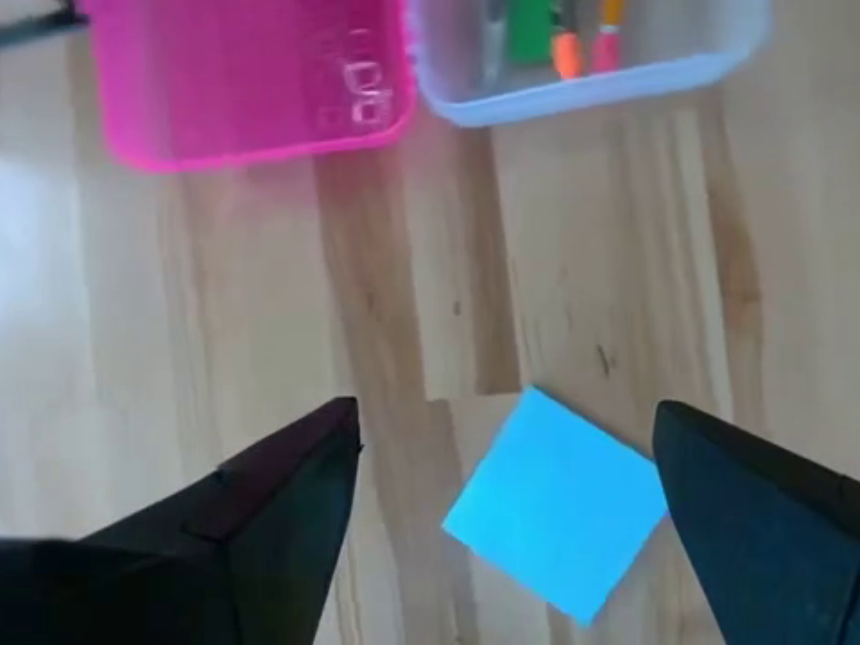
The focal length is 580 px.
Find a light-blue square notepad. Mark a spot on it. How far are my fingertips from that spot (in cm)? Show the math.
Where the fingertips would meet: pixel (520, 430), depth ≈ 11.0 cm
Light-blue square notepad: pixel (558, 498), depth ≈ 25.2 cm
Forward = object depth − fingertip depth = 25.2 − 11.0 = 14.2 cm
Right of the fingertips ≈ 3.0 cm
Down from the fingertips ≈ 5.5 cm
Total distance = √(forward² + right² + down²) = √(14.2² + 3.0² + 5.5²) = 15.5 cm
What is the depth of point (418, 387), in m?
0.271
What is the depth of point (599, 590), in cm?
24.8
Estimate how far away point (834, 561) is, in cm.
6.3
